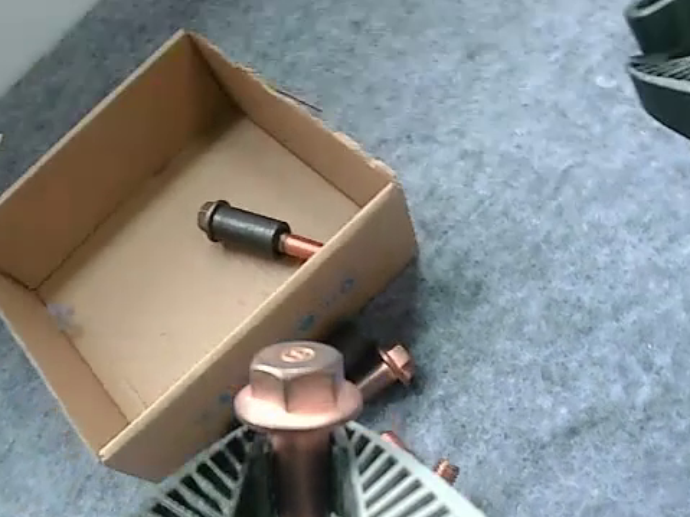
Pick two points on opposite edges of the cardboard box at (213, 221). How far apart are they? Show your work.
Actual size ≈ 15.6 cm
Edges: (43, 376), (322, 122)
Apparent size = sqrt((322 - 43)^2 + (376 - 122)^2) = 377 px
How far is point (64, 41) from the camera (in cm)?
42.4
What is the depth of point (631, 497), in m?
0.227
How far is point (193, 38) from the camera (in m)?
0.314
